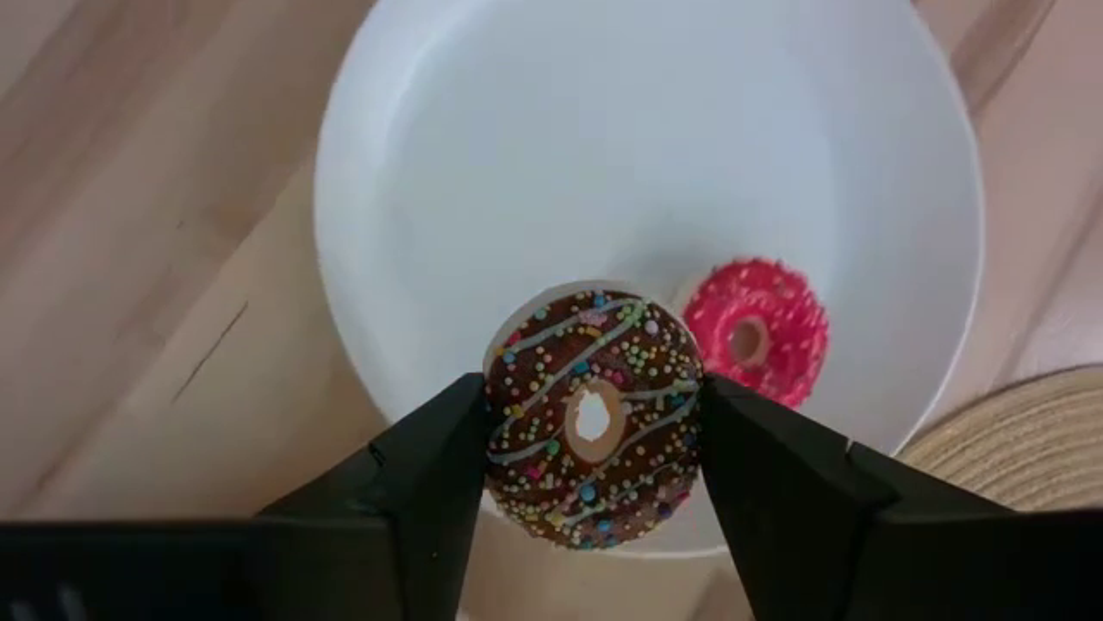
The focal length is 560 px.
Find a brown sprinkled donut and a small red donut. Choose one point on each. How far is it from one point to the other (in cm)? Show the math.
Brown sprinkled donut: at (593, 420), depth ~ 9.9 cm
Small red donut: at (755, 332), depth ~ 16.5 cm
Difference in the image plane ~ 5.5 cm
Depth difference = 16.5 - 9.9 = 6.6 cm
Total distance = sqrt(difference in the image plane**2 + depth difference**2) = sqrt(5.5**2 + 6.6**2) = 8.6 cm
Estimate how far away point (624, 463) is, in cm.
10.0
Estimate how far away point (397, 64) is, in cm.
15.9
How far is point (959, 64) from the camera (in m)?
0.20
